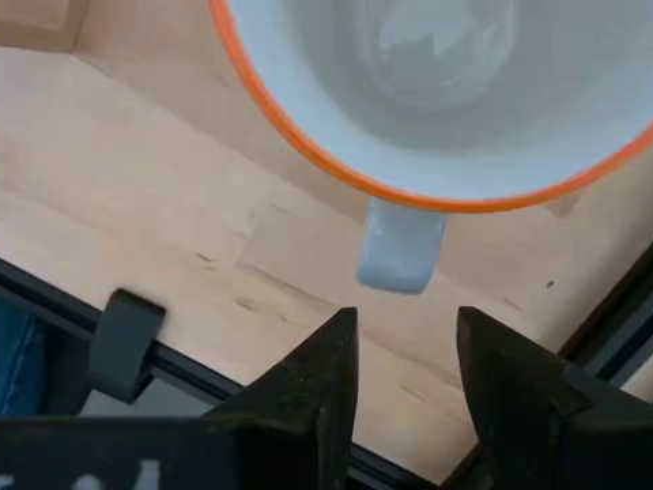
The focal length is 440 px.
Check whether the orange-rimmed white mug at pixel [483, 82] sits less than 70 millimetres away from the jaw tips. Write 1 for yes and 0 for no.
0
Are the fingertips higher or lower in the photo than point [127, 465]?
higher
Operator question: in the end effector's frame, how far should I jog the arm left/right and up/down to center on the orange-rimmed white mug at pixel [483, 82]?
right by 32 millimetres and up by 56 millimetres
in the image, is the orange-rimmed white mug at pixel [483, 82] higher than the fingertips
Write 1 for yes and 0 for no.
1
